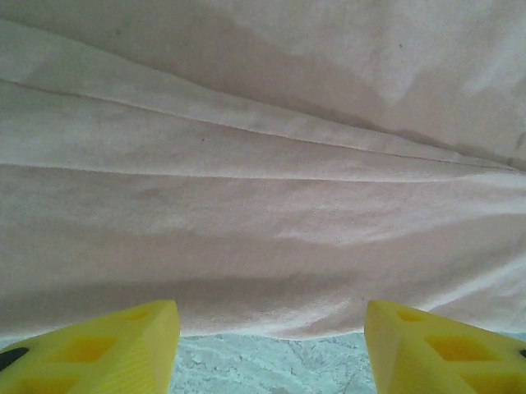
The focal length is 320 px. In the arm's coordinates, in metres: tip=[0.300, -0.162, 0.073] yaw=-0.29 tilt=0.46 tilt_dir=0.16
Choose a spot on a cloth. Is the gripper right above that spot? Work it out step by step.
Cloth: at (154, 184)
Going straight down, the gripper lands at: (218, 245)
Offset right in the picture ≈ -0.025 m
Offset up in the picture ≈ 0.031 m
Picture right, in the arm's axes = (cos(yaw), sin(yaw)) = (cos(-0.29), sin(-0.29)) = (0.958, -0.286)
Picture up, in the arm's axes = (-sin(yaw), cos(yaw)) = (0.286, 0.958)
Move = offset right * picture right + offset up * picture up = -0.025 * (0.958, -0.286) + 0.031 * (0.286, 0.958) = (-0.015, 0.037) m
Target = tip + move = (0.300, -0.162) + (-0.015, 0.037) = (0.285, -0.125) m
Distance to move = sqrt((-0.015)^2 + 0.037^2) = 0.040 m
Lined up (within 0.02 m)? 0.040 >= 0.02, so no
